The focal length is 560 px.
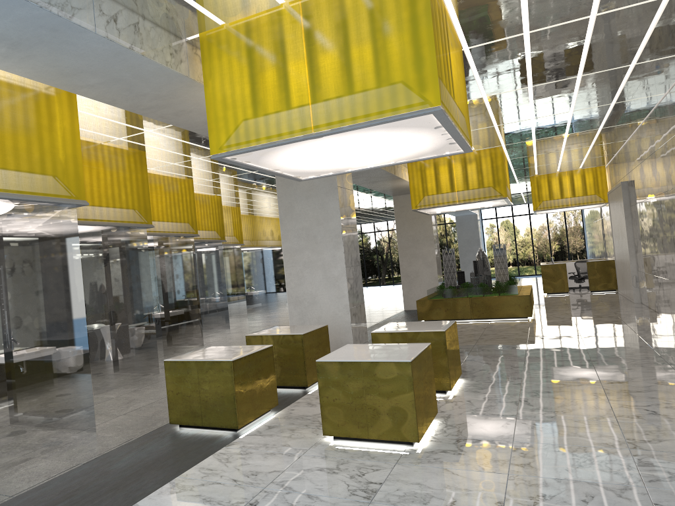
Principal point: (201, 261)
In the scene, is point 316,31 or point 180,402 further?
point 180,402

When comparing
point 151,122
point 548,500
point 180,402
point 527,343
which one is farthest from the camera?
point 527,343

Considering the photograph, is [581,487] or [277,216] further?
[277,216]

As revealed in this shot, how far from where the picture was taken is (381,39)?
6736 mm

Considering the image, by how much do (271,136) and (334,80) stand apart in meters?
1.06

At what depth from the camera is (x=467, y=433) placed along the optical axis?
7.70 m

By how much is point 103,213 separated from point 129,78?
566 cm

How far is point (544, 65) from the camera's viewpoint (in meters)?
10.8

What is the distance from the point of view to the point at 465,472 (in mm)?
6373

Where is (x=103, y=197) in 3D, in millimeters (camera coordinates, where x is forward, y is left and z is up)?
(13349, 2311, 1525)

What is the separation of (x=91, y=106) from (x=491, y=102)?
363 inches

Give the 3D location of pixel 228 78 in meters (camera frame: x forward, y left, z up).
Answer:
(7.82, -0.39, 2.55)

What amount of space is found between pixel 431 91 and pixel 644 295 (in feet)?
62.7

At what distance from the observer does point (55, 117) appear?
30.3 feet

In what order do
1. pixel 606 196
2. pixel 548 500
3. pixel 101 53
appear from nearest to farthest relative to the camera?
pixel 548 500, pixel 101 53, pixel 606 196

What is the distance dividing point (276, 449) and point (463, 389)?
4.44 meters

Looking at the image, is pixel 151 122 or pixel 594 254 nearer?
pixel 151 122

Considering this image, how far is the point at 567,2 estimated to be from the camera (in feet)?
26.4

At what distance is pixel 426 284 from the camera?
25.8m

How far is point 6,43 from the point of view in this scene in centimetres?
650

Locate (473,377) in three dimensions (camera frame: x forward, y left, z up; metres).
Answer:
(11.11, -5.38, -2.28)

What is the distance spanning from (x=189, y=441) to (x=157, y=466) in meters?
1.11

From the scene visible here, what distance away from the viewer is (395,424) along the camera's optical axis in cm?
736
